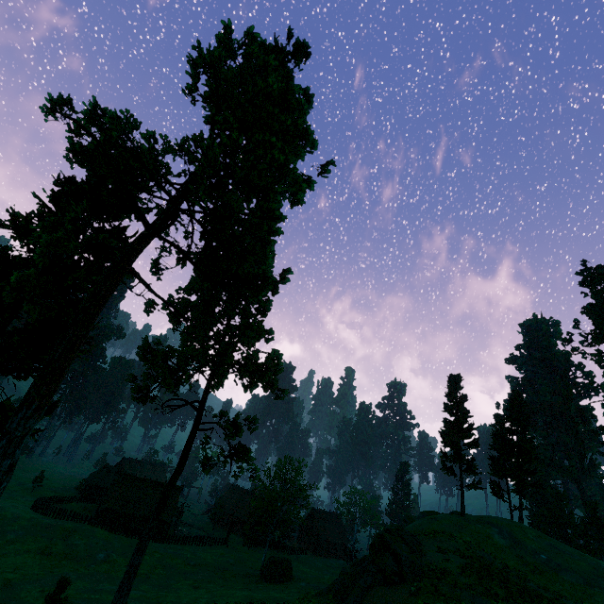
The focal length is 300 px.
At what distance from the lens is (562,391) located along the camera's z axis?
71.4m

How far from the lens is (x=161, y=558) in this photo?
133 feet

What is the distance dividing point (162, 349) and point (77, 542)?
35277mm

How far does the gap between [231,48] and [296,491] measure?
70306mm

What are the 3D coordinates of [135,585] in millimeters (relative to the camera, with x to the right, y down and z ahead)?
(-17598, 29962, 31906)

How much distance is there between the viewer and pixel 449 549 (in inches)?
1053

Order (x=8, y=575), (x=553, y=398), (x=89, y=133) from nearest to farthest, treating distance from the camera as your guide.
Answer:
(x=89, y=133)
(x=8, y=575)
(x=553, y=398)

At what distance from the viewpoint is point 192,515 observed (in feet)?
232

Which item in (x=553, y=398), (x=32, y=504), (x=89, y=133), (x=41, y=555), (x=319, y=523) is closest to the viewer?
(x=89, y=133)

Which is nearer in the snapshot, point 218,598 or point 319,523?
point 218,598

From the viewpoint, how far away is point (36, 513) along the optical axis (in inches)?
1679

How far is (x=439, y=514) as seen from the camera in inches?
1361

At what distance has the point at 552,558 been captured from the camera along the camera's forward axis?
2881 cm

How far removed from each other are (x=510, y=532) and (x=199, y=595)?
32401mm

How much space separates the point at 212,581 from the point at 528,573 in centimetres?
3295

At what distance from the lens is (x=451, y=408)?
3922 centimetres

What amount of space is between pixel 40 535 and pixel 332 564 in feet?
172

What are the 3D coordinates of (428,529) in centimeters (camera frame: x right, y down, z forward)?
(1274, 2288, 3031)

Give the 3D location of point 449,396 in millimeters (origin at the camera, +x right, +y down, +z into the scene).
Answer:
(19517, 12533, 39906)

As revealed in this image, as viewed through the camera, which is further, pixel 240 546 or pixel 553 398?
pixel 553 398

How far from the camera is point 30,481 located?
200ft

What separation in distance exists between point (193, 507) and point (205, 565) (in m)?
44.8

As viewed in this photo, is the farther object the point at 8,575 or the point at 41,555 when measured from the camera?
the point at 41,555
